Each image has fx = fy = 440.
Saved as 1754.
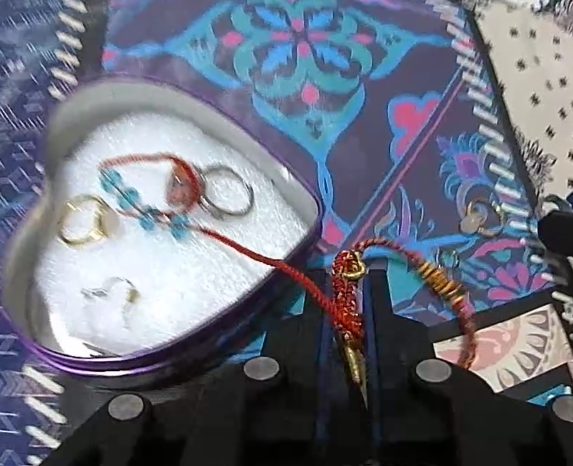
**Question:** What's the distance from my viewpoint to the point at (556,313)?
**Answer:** Measured from the camera, the point at (556,313) is 0.156 metres away.

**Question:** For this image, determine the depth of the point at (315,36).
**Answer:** The point at (315,36) lies at roughly 0.191 metres from the camera.

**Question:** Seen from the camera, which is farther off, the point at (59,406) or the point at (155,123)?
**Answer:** For the point at (59,406) versus the point at (155,123), the deeper object is the point at (155,123).

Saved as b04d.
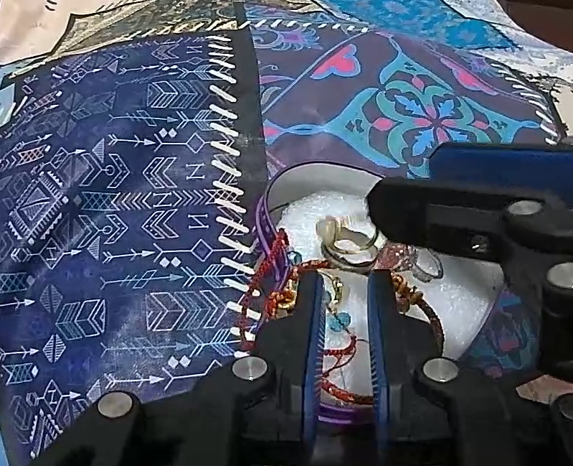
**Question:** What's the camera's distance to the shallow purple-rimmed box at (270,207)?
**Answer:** The distance between the lens and the shallow purple-rimmed box at (270,207) is 0.167 metres.

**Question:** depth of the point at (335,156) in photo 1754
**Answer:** The point at (335,156) in photo 1754 appears at a camera distance of 0.181 metres.

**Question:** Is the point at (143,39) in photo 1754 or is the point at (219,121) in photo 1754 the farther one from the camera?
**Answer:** Depth comparison of the point at (143,39) in photo 1754 and the point at (219,121) in photo 1754: the farther is the point at (143,39) in photo 1754.

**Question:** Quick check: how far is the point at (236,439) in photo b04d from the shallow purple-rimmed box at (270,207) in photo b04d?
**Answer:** The straight-line distance between the point at (236,439) in photo b04d and the shallow purple-rimmed box at (270,207) in photo b04d is 0.109 metres.

